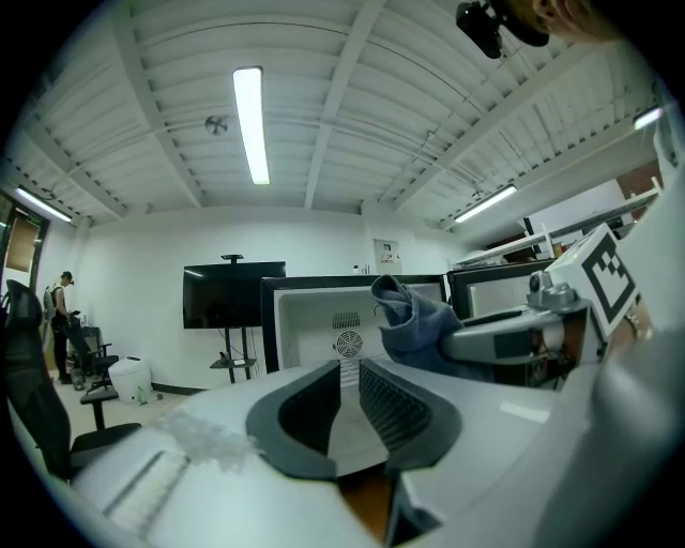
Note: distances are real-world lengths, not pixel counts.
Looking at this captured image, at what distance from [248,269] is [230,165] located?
4.506 feet

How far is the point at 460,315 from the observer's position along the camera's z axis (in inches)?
12.65

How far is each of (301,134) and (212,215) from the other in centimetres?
180.8

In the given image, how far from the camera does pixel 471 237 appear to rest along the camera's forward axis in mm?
3236

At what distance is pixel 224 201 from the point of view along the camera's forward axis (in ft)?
6.77

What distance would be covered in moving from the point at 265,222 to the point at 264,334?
2.47 m

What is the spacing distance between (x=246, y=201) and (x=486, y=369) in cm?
301.4

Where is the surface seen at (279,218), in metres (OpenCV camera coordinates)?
(-1.058, -0.920, 2.304)

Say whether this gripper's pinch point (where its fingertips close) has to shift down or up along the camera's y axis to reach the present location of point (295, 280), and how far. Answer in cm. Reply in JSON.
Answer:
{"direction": "up", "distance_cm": 4.9}

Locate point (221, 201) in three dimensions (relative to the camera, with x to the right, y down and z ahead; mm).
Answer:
(-2029, -1223, 2044)

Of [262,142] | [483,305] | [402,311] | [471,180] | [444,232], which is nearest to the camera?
[402,311]

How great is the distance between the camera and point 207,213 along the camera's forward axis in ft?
6.38

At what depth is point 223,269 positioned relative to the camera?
1570 millimetres

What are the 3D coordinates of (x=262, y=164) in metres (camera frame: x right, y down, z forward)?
(-0.822, -1.098, 1.257)

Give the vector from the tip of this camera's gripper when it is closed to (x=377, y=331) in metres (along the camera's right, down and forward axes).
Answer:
(0.089, 0.125, 0.415)

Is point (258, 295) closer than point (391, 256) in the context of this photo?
Yes

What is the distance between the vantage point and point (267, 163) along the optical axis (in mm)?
1264

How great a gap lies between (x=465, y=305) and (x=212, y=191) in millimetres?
3089

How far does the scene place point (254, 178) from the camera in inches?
55.16

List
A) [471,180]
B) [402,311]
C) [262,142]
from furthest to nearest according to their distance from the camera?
[471,180] → [262,142] → [402,311]

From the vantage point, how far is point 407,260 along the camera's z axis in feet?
8.78

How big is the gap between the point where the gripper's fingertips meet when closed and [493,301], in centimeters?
39.5

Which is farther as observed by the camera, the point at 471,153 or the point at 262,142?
the point at 471,153

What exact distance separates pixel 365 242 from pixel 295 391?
263.1 cm

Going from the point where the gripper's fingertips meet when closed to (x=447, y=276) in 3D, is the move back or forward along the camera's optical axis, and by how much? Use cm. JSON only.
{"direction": "forward", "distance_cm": 24.0}

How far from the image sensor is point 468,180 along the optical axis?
1.97 meters

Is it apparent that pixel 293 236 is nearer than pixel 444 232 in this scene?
Yes
